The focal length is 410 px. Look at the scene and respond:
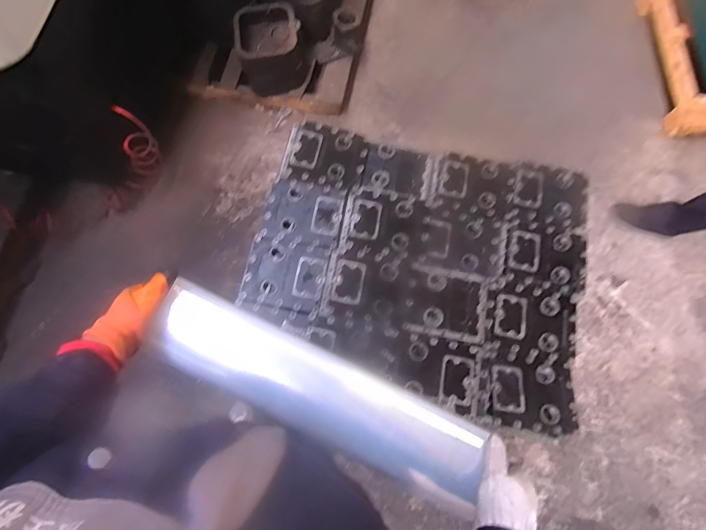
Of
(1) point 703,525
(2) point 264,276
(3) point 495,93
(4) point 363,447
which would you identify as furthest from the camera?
(3) point 495,93

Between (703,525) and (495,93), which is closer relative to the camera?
(703,525)

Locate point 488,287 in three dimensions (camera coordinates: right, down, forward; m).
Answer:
(0.431, 0.074, 1.365)

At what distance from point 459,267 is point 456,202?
0.232m

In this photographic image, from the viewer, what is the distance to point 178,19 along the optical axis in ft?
4.727

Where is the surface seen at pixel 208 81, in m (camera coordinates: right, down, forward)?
(-0.593, -0.750, 1.622)

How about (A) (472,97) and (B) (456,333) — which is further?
(A) (472,97)

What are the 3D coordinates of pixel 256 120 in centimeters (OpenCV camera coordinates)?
(-40.3, -59.3, 165.6)

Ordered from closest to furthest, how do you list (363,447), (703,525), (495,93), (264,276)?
(363,447) → (264,276) → (703,525) → (495,93)

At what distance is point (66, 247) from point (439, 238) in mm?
1388

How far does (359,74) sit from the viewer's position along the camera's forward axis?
180.3 cm

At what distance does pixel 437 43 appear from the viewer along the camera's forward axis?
1880 mm

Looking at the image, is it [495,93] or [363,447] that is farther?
[495,93]

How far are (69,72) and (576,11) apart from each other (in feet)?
6.934

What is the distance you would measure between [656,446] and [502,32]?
174.7 cm

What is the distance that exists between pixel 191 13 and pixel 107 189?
72.9 cm

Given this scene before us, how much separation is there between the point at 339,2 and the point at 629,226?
4.768ft

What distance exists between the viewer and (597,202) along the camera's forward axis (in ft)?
5.631

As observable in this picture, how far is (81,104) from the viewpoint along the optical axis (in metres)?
1.414

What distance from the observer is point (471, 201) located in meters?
1.424

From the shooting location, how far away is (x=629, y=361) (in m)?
1.588

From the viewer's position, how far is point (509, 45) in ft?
6.174

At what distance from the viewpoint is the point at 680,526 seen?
1.425m
